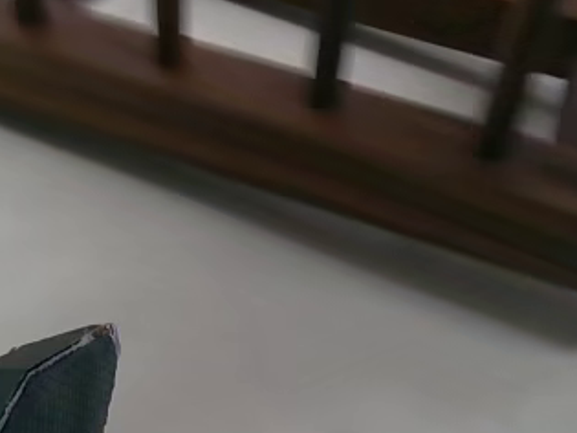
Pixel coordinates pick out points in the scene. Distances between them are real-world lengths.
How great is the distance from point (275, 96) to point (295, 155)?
0.01 meters

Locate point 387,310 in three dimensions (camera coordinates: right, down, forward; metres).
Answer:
(0.023, 0.022, 0.170)

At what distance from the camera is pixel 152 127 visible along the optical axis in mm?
181

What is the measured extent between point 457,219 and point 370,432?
5.2 centimetres

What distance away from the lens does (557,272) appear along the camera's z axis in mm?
161

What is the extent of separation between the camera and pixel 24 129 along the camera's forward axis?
0.20 m

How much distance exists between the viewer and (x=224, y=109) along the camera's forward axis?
0.17 m

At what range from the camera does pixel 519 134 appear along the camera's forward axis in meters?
0.17

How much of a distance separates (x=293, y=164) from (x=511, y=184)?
0.161ft

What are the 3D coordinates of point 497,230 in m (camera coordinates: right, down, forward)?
(0.047, 0.003, 0.161)

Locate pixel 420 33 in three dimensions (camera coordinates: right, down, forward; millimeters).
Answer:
(46, -64, 260)

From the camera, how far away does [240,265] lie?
174mm

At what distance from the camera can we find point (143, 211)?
18.4cm

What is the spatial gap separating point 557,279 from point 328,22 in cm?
7.7

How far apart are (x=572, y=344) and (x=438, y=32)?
0.13 meters

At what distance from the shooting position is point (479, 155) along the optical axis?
0.16 meters

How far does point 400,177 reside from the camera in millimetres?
163

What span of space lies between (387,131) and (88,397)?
0.10 meters
